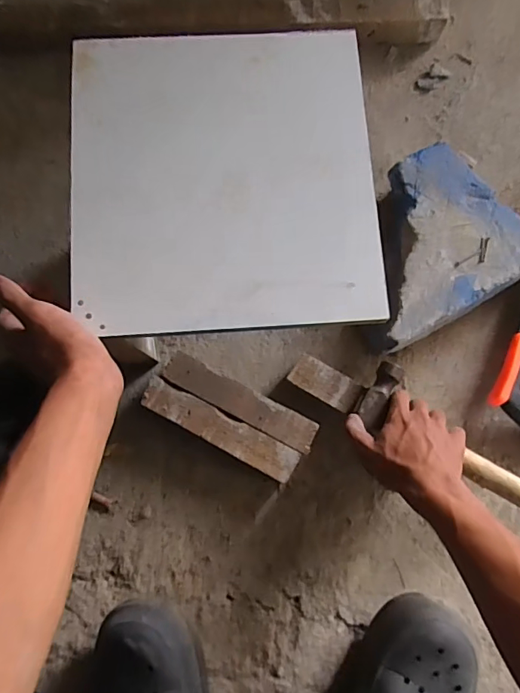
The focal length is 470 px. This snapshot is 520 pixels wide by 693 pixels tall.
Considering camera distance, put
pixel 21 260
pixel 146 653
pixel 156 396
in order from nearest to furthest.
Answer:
1. pixel 146 653
2. pixel 156 396
3. pixel 21 260

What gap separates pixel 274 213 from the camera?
0.44 meters

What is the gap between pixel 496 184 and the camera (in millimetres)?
683

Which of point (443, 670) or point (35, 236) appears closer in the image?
point (443, 670)

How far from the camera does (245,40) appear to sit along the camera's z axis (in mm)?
460

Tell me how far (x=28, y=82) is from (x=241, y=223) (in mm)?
479

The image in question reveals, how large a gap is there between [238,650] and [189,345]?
36.4cm

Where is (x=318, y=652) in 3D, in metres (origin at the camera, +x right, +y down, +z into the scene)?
(0.066, 0.349, 0.540)

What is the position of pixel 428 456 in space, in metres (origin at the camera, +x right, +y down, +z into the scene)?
(0.164, 0.107, 0.461)

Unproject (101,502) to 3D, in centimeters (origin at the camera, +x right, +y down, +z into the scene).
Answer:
(-19.0, 18.7, 57.0)

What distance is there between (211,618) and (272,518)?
130mm

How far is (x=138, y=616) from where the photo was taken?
18.80 inches

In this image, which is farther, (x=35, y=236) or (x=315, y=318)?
(x=35, y=236)

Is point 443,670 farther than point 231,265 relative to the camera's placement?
Yes

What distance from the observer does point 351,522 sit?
1.889 ft

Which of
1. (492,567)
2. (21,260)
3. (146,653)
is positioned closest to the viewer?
(492,567)

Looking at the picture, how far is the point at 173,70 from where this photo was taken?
453 mm

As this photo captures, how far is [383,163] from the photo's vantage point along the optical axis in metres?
0.68

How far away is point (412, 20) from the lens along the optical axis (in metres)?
0.70

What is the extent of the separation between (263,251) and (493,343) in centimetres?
37.1

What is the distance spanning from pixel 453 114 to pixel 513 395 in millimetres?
428

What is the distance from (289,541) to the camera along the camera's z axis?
1.878 feet

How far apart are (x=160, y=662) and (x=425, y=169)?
2.071 feet
